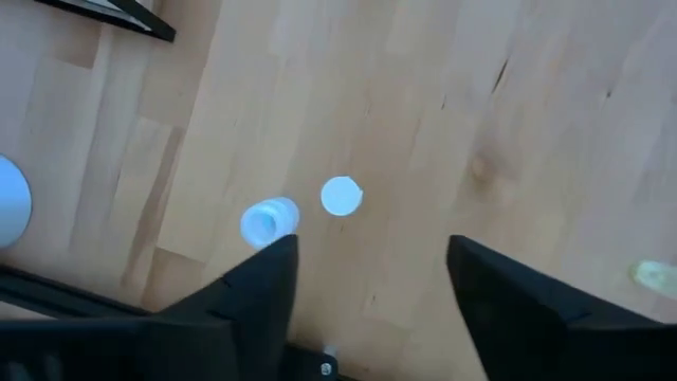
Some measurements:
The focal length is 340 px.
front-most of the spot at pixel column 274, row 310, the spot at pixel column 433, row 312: The spot at pixel column 274, row 310
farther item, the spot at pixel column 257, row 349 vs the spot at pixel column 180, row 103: The spot at pixel column 180, row 103
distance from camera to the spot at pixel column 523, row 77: 28.2 centimetres
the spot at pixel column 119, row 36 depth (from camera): 29.3 centimetres
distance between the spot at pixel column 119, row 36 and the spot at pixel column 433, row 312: 36.3 centimetres
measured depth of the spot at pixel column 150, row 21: 25.8 centimetres
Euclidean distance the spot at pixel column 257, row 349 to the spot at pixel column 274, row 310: 1.1 centimetres
